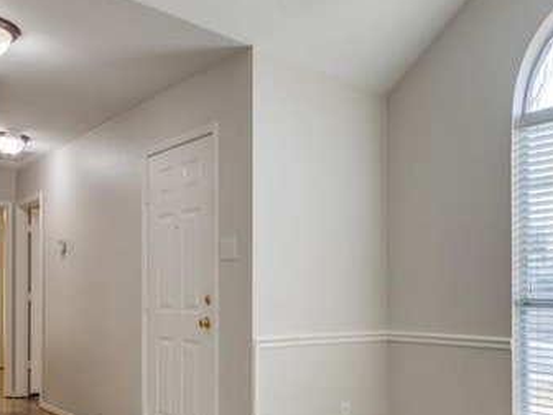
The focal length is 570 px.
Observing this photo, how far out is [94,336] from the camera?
16.3 ft

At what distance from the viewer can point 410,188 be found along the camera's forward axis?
394 cm

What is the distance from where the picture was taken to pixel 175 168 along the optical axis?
4096 mm

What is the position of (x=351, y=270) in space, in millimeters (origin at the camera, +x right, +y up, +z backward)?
(514, -434, -3836)

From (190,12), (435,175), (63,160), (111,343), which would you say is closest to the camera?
(190,12)

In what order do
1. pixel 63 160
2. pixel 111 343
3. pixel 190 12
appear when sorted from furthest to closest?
pixel 63 160 → pixel 111 343 → pixel 190 12

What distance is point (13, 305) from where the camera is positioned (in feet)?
21.4

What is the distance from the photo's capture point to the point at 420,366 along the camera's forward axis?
372 cm

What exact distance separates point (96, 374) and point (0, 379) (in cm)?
332

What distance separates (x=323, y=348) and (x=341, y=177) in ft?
3.75

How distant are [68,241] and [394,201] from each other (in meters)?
3.14

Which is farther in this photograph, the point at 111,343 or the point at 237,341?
the point at 111,343

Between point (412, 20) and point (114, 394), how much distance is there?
3566 millimetres

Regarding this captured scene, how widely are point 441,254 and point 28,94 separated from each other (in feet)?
10.3

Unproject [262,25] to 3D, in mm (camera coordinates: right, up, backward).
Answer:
(-66, 1015, -3392)

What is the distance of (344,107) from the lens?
3.94m

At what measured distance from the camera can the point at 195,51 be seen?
3600mm

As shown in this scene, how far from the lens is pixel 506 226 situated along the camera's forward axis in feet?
10.9

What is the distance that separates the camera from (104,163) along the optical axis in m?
5.01

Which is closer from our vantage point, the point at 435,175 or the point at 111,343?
the point at 435,175

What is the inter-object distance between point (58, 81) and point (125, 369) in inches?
84.8

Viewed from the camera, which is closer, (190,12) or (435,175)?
(190,12)

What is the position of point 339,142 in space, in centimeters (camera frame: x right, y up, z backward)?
(43, 43, -388)
